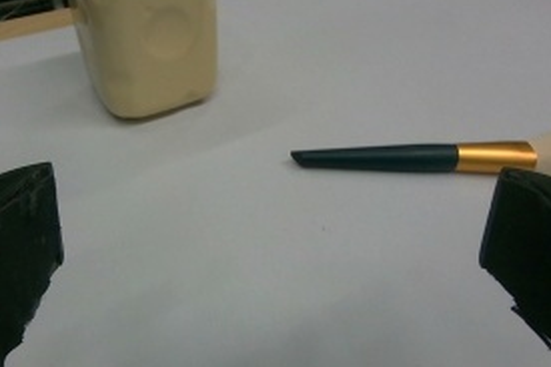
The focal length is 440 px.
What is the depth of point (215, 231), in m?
0.236
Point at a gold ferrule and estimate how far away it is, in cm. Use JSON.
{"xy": [481, 157], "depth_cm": 26.0}
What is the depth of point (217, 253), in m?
0.226
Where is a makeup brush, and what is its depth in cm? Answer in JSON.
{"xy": [549, 155], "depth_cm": 25.4}
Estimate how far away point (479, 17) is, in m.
0.443
